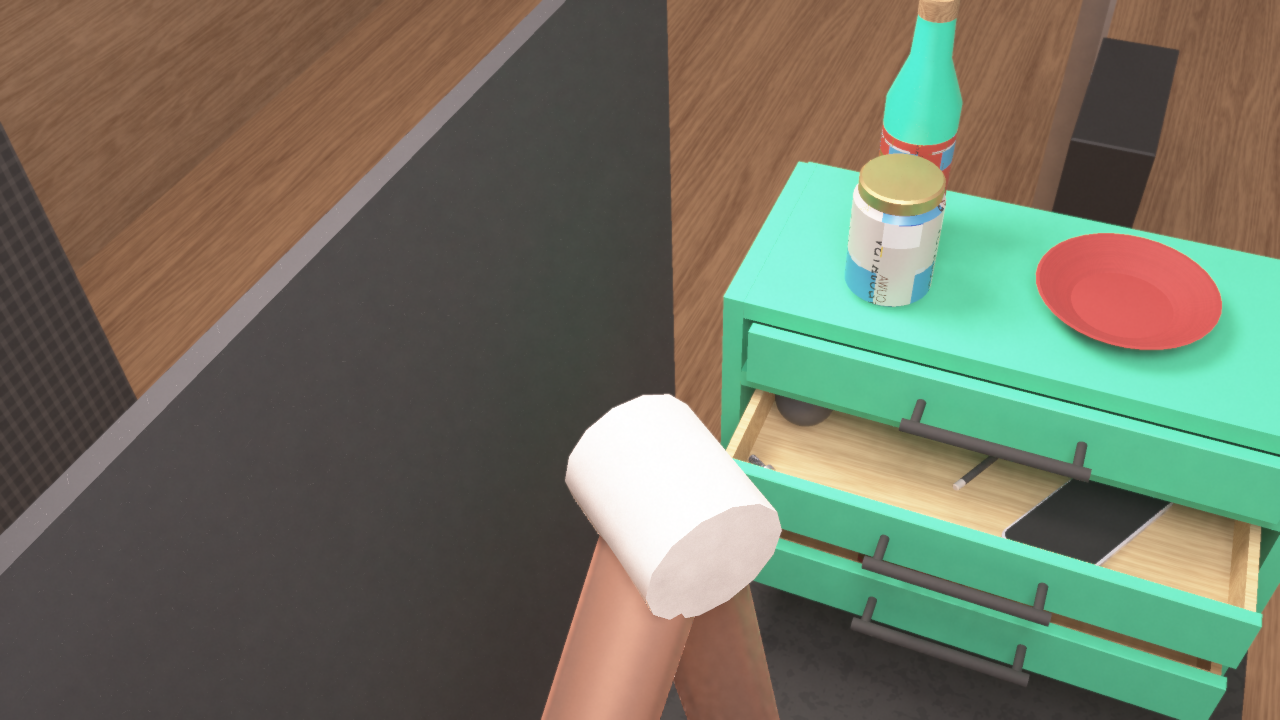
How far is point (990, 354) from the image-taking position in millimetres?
924

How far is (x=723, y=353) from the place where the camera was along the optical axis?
103.0 centimetres

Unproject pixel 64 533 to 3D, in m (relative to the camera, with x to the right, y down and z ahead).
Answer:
(-0.318, 0.096, 0.643)

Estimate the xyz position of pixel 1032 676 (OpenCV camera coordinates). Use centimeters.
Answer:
(37.1, 29.9, 110.2)

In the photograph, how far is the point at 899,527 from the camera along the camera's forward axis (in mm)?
946

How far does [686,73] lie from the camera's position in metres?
3.688

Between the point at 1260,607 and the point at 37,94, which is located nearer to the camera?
the point at 1260,607

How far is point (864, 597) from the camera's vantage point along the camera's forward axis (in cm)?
101.8

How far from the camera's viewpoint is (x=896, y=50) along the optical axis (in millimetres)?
3742

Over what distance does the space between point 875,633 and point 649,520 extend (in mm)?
493

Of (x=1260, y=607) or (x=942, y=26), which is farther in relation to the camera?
(x=1260, y=607)

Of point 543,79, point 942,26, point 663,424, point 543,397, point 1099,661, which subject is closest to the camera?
point 663,424

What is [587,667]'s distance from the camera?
1.961 ft

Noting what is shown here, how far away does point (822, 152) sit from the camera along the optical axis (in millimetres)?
3355

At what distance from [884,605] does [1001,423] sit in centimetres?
19.6

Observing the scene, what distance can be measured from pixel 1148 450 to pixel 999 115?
108.86 inches

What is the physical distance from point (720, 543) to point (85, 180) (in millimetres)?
2940

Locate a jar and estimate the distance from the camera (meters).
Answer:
(895, 229), 0.905 meters
